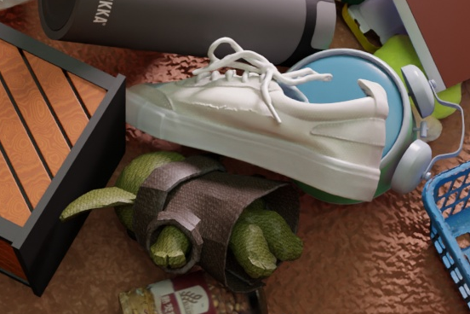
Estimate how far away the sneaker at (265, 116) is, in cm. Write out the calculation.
Opposite edges: (126, 89), (379, 167)
Physical size across the line of sight: about 20.7 cm
Size in pixels = sqrt((379 - 126)^2 + (167 - 89)^2) = 265 px
Focal length: about 780 px
Depth = focal length * physical size / size in pixels = 780 * 20.7 / 265 = 60.9 cm
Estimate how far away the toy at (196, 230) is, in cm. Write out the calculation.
Opposite edges: (92, 190), (298, 258)
Physical size across the line of sight: about 16.3 cm
Size in pixels = sqrt((298 - 92)^2 + (258 - 190)^2) = 217 px
Depth = focal length * physical size / size in pixels = 780 * 16.3 / 217 = 58.6 cm
